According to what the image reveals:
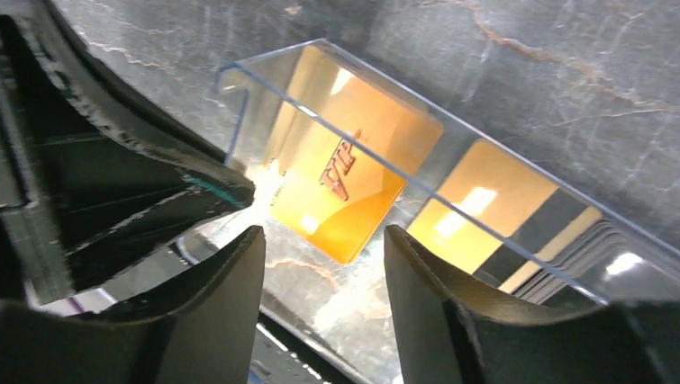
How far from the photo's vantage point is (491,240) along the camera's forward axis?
173 mm

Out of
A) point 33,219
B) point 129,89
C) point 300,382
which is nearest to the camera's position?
point 33,219

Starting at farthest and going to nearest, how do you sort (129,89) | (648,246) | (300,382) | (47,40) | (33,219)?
(300,382)
(648,246)
(129,89)
(33,219)
(47,40)

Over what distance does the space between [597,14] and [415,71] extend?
61 millimetres

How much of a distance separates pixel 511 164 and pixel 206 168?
11.8cm

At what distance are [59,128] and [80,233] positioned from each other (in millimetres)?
39

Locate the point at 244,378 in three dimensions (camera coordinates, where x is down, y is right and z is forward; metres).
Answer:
(0.052, -0.027, 0.107)

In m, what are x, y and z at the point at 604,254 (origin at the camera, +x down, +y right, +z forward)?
(0.025, 0.105, 0.157)

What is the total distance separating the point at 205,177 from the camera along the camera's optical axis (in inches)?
5.87

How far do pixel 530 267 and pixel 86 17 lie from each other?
0.263m

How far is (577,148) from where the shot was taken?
0.146 meters

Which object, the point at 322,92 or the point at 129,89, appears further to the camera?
the point at 322,92

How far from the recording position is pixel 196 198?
0.507 feet

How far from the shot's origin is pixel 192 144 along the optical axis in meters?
0.147

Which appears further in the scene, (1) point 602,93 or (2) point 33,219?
(1) point 602,93

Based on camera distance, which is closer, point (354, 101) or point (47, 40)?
point (47, 40)

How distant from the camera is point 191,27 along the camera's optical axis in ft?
0.613

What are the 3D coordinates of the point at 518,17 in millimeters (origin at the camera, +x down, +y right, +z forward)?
(-60, 61, 134)

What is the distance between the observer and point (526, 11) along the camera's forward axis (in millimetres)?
132

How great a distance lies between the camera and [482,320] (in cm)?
5.9

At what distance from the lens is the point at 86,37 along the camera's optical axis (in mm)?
218

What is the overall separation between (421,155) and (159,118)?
0.103m

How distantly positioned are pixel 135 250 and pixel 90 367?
0.365 feet
